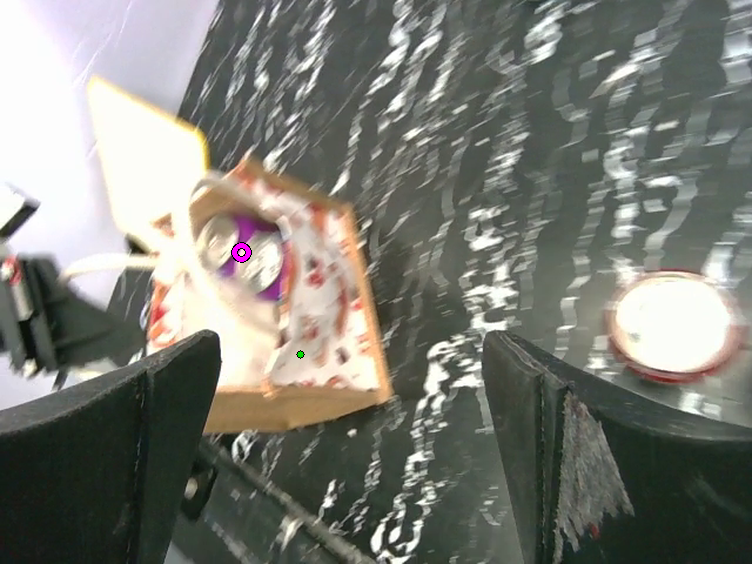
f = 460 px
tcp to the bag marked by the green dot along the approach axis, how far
10.7 cm.

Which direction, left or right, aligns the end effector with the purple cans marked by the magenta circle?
Left.

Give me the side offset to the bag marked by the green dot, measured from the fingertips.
5.0 cm left.

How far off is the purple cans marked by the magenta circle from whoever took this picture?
43.0 cm.

